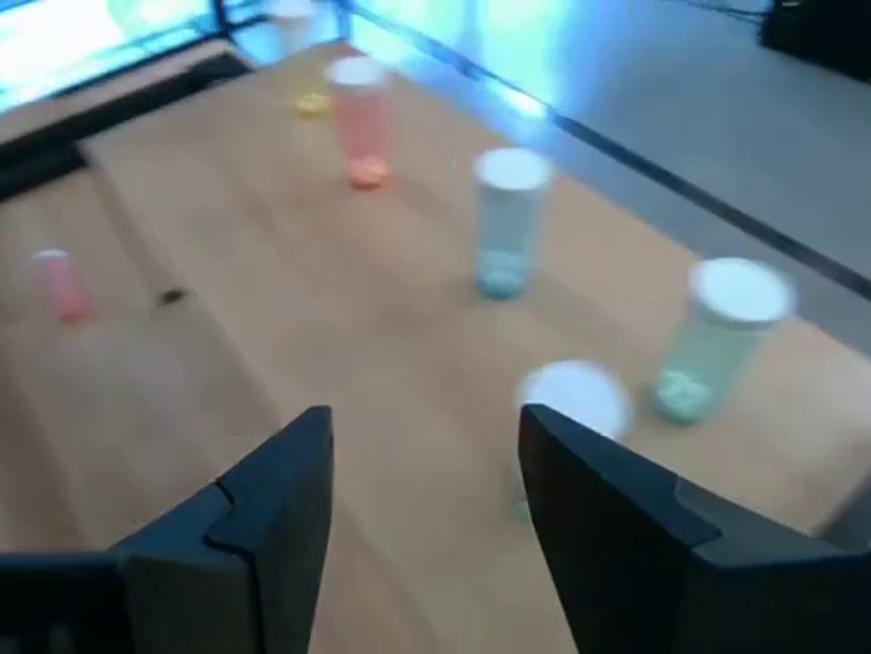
For alignment with the green bottle, what lateral step should the arm take?
Options: right: 9.1 cm | left: 9.1 cm

right: 9.1 cm

Still short of the green bottle after the jaws advance 10 cm straight ahead?
Options: No | Yes

No

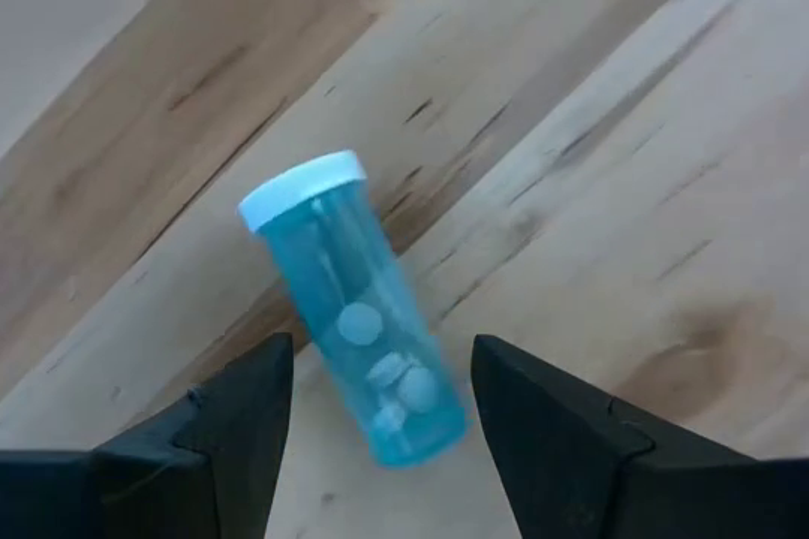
For alignment with the blue bottle, what lateral step should the arm take?

Left: 0.8 cm

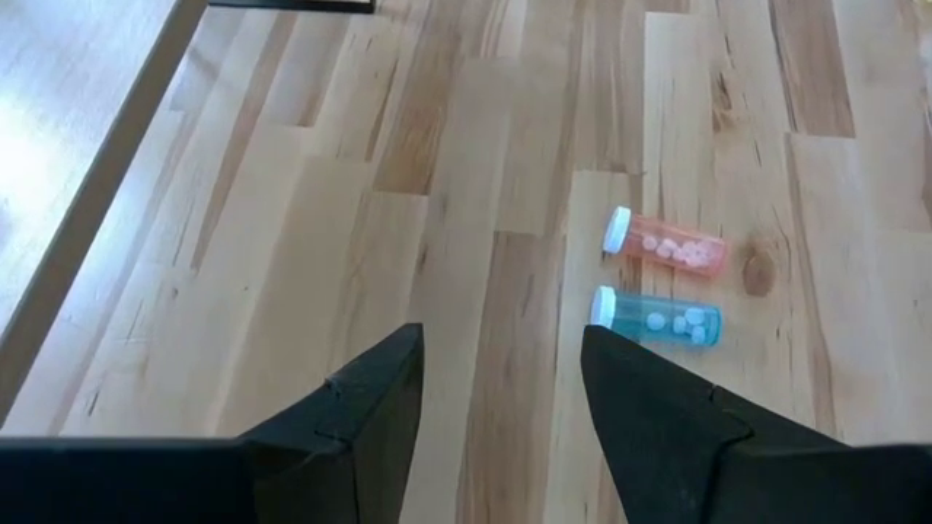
For alignment with the pink bottle located at 673,249, what lateral step should the arm take?
Options: left: 10.5 cm | right: 10.5 cm

right: 10.5 cm

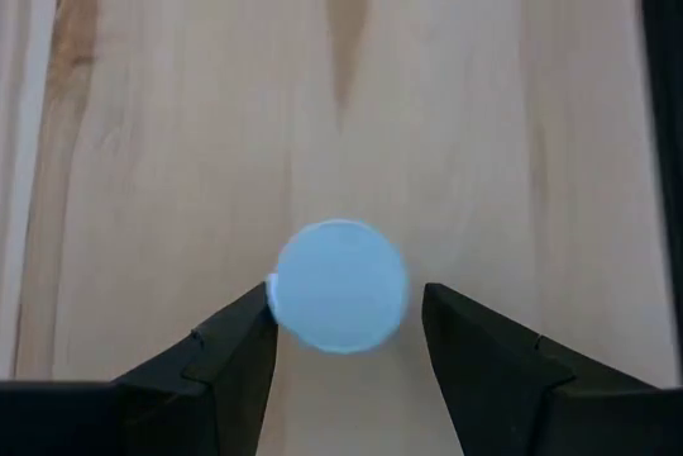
For alignment with the round white cap located at 338,285, what lateral step should the arm take?

Left: 0.7 cm

